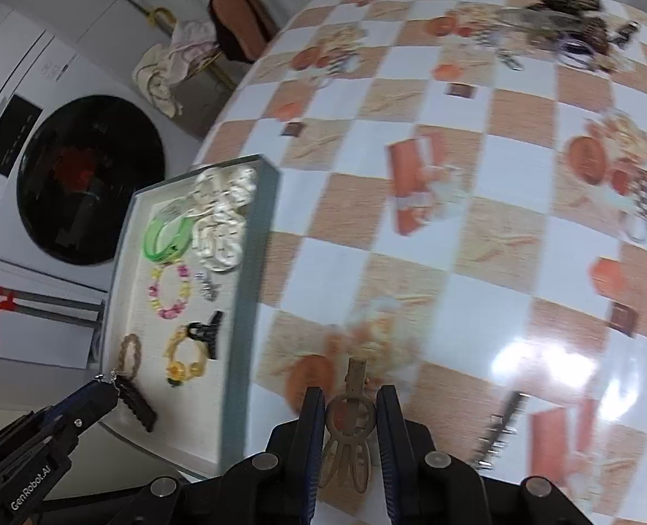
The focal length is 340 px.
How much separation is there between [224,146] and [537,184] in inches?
13.31

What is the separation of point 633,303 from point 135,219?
0.522 meters

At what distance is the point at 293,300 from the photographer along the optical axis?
0.911ft

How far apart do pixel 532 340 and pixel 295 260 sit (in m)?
0.199

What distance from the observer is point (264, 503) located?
0.206 ft

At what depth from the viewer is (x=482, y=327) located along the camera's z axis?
209mm

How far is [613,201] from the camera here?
0.190m

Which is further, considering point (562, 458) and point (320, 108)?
point (320, 108)

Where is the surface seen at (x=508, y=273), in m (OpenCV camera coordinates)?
(0.131, 0.004, 0.213)

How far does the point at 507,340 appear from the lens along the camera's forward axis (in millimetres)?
199

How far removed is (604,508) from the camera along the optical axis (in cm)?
12.1

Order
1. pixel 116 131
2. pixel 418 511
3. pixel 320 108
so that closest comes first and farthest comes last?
pixel 418 511 → pixel 320 108 → pixel 116 131

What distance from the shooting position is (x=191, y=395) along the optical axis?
0.288 m

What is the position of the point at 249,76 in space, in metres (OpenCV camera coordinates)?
(-0.109, -0.271, 0.424)

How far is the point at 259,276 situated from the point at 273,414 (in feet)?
0.389

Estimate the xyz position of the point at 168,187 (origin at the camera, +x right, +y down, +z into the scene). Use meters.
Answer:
(-0.185, -0.095, 0.368)

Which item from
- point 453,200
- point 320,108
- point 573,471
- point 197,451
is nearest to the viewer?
point 573,471

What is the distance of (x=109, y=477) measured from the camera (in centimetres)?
63.1

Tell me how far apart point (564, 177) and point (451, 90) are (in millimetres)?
139

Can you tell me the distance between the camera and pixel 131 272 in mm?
378

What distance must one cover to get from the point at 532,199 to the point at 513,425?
16.9 cm

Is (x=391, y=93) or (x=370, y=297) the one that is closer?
(x=370, y=297)
